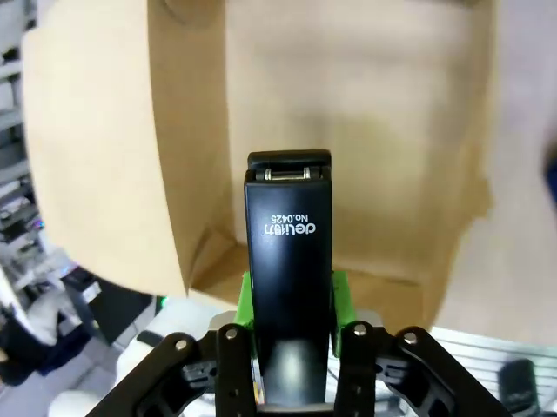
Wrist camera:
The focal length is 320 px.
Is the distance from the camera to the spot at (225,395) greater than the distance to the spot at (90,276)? no
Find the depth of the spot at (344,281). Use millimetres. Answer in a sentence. The spot at (344,281) sits about 146mm away.
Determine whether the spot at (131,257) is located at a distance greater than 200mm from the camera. yes
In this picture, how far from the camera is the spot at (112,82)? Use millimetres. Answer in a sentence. The depth is 174mm.
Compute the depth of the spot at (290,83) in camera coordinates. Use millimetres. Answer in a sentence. I'd say 219mm.
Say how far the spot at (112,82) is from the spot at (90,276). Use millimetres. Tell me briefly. 1842mm
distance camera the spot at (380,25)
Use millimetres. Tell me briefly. Estimated at 176mm.
